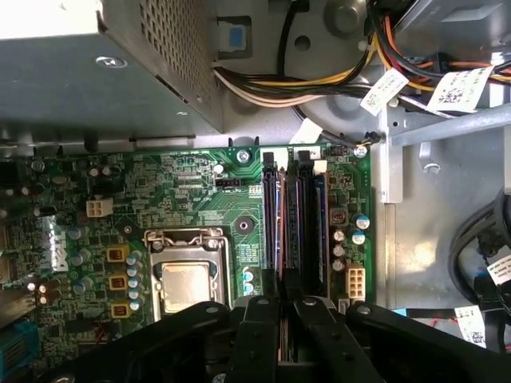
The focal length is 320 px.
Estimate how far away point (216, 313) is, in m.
0.11
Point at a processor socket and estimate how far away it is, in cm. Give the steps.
Pixel: (188, 258)
Edges: (151, 275), (229, 266)
Size in pixels = sqrt((229 - 151)^2 + (275 - 266)^2) = 79 px
Physical size ≈ 5.0 cm
Distance = focal length * physical size / size in pixels = 320 * 5.0 / 79 = 20.3 cm
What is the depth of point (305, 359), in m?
0.10
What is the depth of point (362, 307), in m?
0.11
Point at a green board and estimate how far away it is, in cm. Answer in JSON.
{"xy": [160, 189], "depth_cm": 20.1}
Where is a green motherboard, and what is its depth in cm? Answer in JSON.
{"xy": [91, 221], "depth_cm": 20.4}
